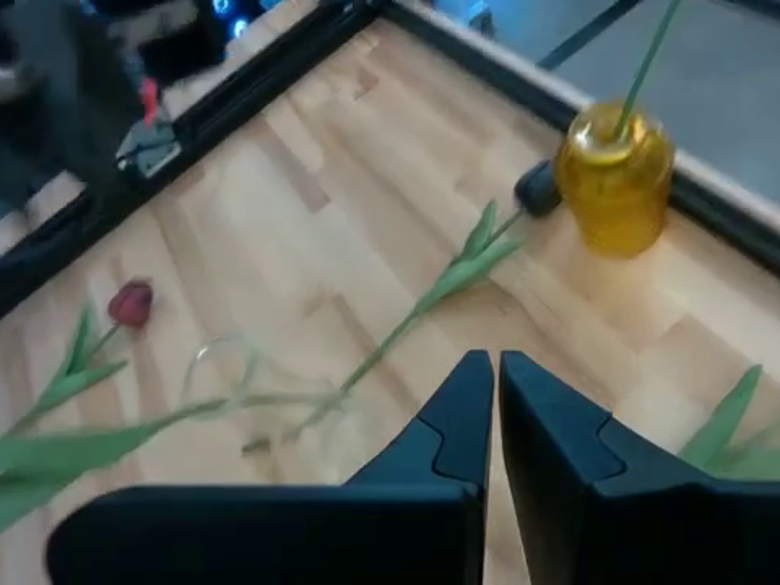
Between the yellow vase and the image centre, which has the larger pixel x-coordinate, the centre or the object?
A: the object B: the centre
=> A
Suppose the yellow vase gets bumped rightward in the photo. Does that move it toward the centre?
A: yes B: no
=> B
